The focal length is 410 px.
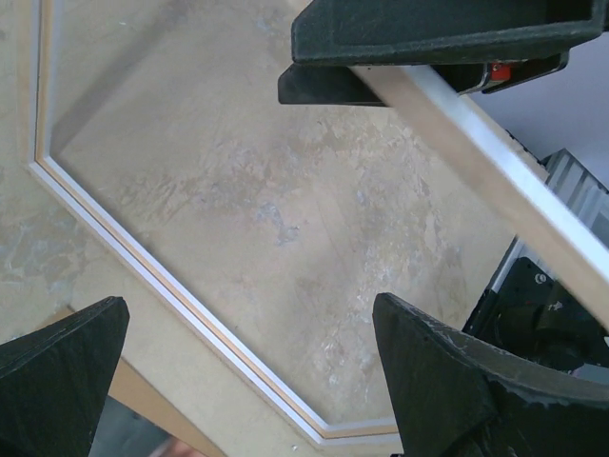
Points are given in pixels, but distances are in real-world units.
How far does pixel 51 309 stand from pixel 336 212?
0.33 meters

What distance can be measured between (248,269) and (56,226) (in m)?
0.20

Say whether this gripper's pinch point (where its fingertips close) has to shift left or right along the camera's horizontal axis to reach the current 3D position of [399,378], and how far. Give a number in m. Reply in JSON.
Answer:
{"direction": "right", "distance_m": 0.048}

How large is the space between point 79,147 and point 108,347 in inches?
14.39

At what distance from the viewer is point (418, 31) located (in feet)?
0.39

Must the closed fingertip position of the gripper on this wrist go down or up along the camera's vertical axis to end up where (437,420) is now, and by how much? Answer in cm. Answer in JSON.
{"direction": "down", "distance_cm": 1.8}

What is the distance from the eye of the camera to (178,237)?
0.43m

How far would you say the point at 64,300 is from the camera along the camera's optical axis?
38.0cm

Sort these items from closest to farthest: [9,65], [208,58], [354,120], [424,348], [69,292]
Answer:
[424,348], [69,292], [9,65], [208,58], [354,120]

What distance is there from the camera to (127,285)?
0.40 m

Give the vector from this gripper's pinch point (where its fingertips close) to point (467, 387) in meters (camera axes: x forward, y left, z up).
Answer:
(-0.064, -0.052, -0.005)

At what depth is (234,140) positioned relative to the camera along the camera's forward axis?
0.48 meters

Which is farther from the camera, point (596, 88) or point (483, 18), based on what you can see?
point (596, 88)

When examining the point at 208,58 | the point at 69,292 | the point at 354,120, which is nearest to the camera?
the point at 69,292

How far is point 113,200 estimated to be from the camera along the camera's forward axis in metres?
0.42

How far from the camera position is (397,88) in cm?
17.5

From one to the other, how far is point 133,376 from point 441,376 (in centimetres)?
36.8

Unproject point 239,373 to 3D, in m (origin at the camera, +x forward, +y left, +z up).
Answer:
(0.422, 0.069, -0.152)

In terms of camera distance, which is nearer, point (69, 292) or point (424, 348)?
point (424, 348)

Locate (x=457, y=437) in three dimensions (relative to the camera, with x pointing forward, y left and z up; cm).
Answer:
(8.7, -3.2, -4.4)

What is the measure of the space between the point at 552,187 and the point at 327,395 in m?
0.45

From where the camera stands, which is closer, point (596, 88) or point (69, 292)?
point (69, 292)

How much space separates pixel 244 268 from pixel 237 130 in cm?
16.4

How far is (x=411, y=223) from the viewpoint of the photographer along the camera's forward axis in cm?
53.7

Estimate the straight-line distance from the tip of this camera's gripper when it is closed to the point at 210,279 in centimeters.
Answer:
30.0

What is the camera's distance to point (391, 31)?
0.389 ft

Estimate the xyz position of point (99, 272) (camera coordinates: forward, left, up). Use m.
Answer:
(0.397, 0.208, -0.045)
